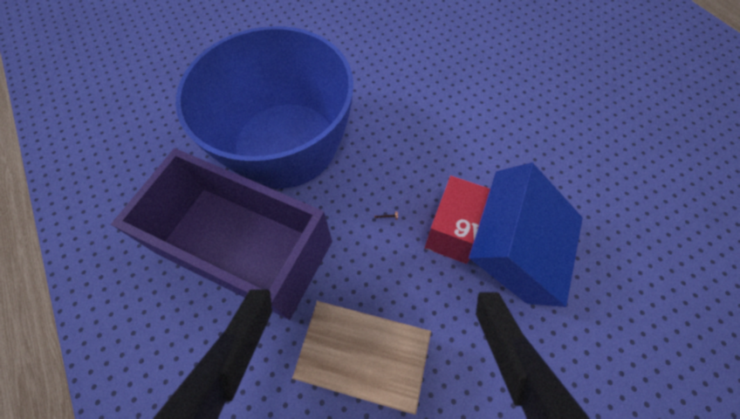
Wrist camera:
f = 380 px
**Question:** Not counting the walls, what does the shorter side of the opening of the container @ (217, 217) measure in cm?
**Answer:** approximately 6.0 centimetres

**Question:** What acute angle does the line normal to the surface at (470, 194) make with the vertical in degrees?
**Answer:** approximately 0 deg

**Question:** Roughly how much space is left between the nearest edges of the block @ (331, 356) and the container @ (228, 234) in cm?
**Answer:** approximately 2.0 centimetres

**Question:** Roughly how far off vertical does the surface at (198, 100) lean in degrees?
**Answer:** approximately 12 deg

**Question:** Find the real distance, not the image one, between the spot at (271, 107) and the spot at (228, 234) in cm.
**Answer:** approximately 14.0 centimetres

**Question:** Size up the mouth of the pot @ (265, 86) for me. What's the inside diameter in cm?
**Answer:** approximately 13.1 centimetres

